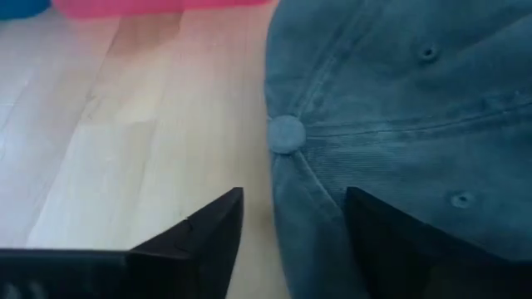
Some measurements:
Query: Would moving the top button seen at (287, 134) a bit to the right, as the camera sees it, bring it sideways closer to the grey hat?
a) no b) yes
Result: b
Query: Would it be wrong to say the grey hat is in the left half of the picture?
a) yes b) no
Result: a
